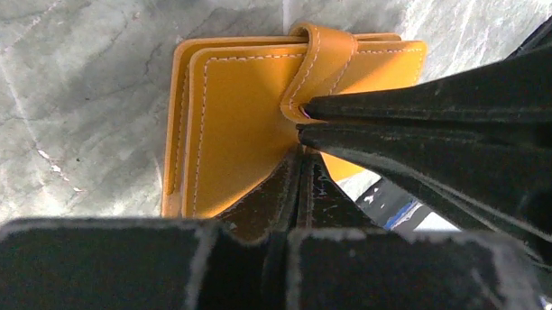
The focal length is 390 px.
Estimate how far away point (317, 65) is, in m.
0.128
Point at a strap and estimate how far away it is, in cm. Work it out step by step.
Position in the image: (331, 50)
Edges: (304, 123), (326, 28)
Span in pixels = √((326 − 304)² + (123 − 28)²) = 98 px
Physical span ≈ 3.2 cm
Depth = focal length × physical span / span in pixels = 390 × 3.2 / 98 = 12.7 cm
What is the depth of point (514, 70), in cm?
8.6
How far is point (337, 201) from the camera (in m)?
0.090
